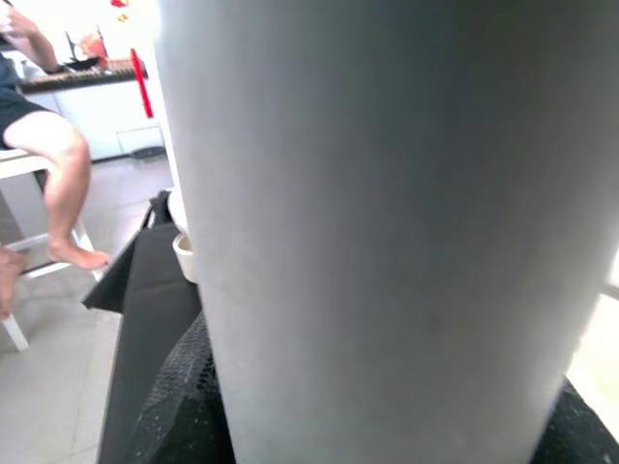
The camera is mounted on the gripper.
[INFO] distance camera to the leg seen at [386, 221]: 45 millimetres
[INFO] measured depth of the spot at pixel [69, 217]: 1194 millimetres
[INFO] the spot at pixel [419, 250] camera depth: 46 millimetres
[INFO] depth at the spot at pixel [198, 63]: 44 millimetres
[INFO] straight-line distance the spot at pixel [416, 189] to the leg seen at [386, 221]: 5 millimetres
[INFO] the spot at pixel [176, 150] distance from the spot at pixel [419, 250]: 35 millimetres
